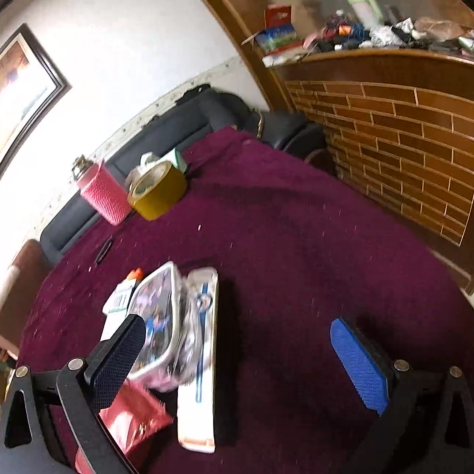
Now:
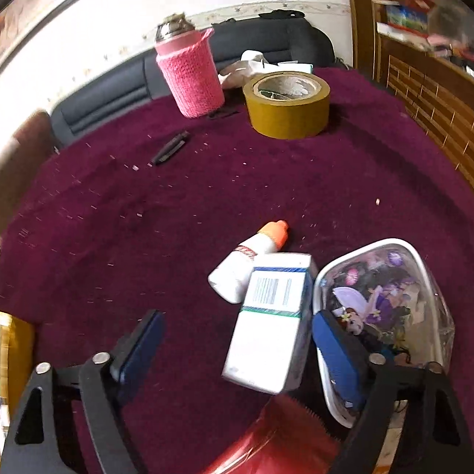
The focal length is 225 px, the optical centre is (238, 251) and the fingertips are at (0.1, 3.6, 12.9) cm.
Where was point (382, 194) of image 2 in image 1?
[204, 220]
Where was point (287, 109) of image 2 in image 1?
[147, 198]
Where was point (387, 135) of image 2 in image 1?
[222, 172]
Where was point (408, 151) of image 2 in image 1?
[234, 176]
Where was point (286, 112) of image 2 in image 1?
[147, 200]
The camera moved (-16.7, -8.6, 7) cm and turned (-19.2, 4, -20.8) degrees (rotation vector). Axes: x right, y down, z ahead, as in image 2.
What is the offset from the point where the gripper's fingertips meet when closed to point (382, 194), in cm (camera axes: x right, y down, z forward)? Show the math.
Same point in image 1: (204, 220)
Lens distortion: too large to triangulate
Depth by eye ≈ 17.8 cm
Right of the camera ≈ 13.8 cm
Down from the camera ≈ -5.4 cm
Offset = (right, down, depth) − fingertips = (13.8, -5.4, 17.8) − (0.1, 3.6, 12.9) = (13.7, -9.0, 4.9) cm
Between the fingers? no
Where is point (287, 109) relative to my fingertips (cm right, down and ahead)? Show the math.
Same point in image 1: (147, 198)
Lens distortion: too large to triangulate
Depth by eye ≈ 20.5 cm
Right of the camera ≈ 5.3 cm
Down from the camera ≈ -15.3 cm
Offset = (right, down, depth) − fingertips = (5.3, -15.3, 20.5) − (0.1, 3.6, 12.9) = (5.2, -18.9, 7.6) cm
Between the fingers? no
